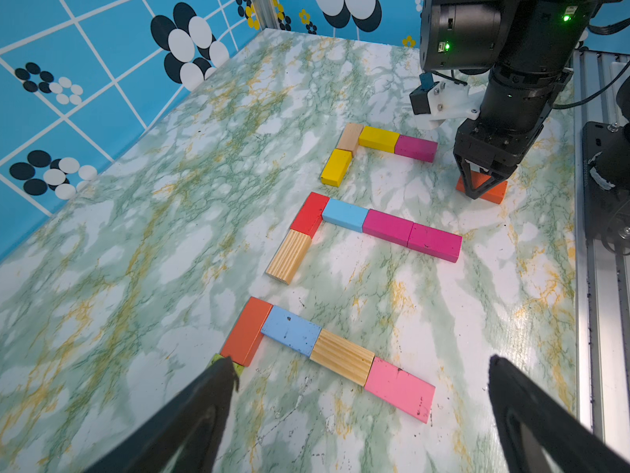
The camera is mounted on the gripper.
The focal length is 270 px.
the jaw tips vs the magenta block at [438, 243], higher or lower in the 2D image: lower
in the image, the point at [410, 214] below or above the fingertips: above
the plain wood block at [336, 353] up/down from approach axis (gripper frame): 5.6 inches down
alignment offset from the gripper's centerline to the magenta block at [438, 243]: 3.9 inches right; 3.0 inches down
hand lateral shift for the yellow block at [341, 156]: 0.8 inches left
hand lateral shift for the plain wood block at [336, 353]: 0.7 inches left
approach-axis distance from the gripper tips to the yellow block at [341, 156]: 13.4 inches
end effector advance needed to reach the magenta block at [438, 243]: 8.2 inches
